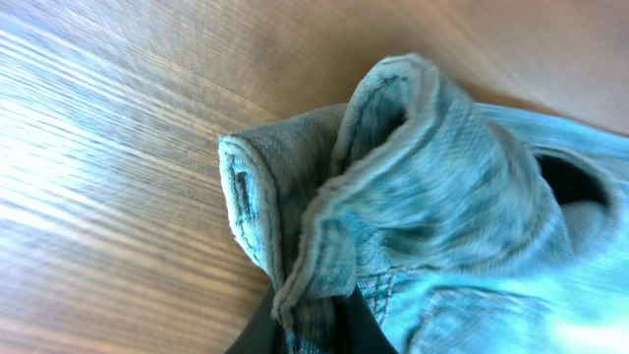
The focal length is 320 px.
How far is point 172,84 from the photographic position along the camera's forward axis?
11.4 centimetres

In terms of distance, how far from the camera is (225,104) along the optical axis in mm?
121

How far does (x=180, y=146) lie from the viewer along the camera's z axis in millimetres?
125

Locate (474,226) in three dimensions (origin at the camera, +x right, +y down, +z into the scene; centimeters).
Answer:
(7.6, 2.3, 15.2)

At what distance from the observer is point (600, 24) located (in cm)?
13.7

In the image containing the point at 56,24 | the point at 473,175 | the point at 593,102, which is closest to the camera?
the point at 56,24

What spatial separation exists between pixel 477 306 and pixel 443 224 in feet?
0.273

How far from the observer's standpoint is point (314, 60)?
12.0 centimetres

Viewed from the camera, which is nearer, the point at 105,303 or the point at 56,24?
the point at 56,24

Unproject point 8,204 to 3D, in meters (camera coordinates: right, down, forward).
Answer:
(-0.118, 0.010, 0.122)

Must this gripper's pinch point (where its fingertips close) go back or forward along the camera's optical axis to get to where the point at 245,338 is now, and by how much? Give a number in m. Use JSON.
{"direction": "back", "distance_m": 0.036}

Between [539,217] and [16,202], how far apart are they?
23.8 cm

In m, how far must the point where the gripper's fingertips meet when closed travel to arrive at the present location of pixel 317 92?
0.074

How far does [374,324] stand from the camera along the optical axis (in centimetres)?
6.4

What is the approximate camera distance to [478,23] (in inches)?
4.95

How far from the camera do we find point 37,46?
100 millimetres

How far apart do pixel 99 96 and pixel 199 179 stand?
0.149ft

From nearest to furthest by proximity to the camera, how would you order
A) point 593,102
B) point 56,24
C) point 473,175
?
point 56,24 → point 473,175 → point 593,102

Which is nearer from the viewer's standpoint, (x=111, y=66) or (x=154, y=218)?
(x=111, y=66)

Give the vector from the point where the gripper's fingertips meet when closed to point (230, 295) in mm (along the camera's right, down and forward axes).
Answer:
(-44, 28, 72)

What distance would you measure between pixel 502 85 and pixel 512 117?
1.6 cm

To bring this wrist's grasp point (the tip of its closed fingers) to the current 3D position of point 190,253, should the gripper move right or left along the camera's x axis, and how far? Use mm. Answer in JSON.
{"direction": "left", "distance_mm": 58}

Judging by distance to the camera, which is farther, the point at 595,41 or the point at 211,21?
the point at 595,41

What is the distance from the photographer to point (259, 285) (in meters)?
0.168

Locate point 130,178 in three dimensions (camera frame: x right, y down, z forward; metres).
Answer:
(-0.074, 0.000, 0.127)

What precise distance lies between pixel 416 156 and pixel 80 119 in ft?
0.398

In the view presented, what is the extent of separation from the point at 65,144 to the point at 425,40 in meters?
0.141
